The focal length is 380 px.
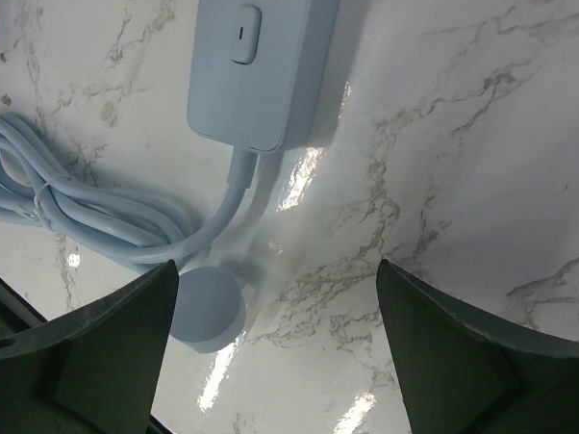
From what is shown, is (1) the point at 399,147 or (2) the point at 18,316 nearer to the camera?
(1) the point at 399,147

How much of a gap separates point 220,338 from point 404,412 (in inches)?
3.40

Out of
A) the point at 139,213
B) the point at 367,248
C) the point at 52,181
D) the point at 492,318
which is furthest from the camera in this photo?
the point at 52,181

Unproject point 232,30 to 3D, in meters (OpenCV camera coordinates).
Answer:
(-0.020, -0.064, 0.129)

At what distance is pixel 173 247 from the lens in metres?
0.161

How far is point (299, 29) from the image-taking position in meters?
0.121

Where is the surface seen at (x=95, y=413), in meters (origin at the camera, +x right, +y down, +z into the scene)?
(-0.044, 0.045, 0.084)

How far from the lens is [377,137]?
5.65 inches

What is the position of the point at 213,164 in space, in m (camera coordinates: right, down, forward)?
(-0.036, -0.025, 0.178)

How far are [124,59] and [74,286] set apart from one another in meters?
0.152

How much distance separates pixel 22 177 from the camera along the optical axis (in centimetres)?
24.5

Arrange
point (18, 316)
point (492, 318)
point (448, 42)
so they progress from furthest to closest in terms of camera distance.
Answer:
point (18, 316)
point (448, 42)
point (492, 318)

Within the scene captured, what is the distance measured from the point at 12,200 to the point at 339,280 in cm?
19.0

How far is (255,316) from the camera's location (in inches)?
7.35

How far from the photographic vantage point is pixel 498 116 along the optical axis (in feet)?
0.413

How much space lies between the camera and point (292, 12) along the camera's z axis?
120 millimetres

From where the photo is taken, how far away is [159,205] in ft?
0.598

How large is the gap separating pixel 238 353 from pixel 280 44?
15.0cm

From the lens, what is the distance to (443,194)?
0.138 meters

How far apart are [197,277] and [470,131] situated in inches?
4.91

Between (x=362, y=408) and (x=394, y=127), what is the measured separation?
125mm

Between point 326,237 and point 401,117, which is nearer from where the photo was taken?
point 401,117
